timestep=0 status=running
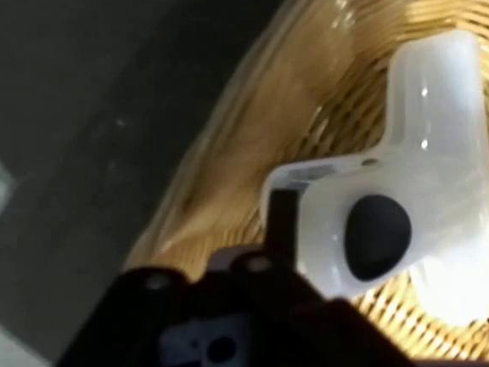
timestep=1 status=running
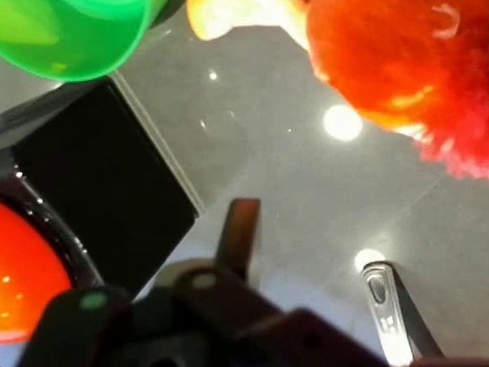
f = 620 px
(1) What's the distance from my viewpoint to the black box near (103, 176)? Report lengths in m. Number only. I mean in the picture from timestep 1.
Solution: 0.319
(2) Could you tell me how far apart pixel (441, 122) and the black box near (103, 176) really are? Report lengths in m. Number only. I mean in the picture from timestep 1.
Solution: 0.186
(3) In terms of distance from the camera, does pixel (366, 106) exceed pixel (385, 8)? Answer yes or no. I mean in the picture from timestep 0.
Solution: Yes.
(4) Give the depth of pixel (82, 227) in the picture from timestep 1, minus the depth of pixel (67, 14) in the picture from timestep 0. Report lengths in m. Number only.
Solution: 0.120
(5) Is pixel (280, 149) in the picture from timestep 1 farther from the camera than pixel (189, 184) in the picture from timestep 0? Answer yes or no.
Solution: Yes.
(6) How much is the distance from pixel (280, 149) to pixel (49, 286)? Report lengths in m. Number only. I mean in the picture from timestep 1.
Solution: 0.126
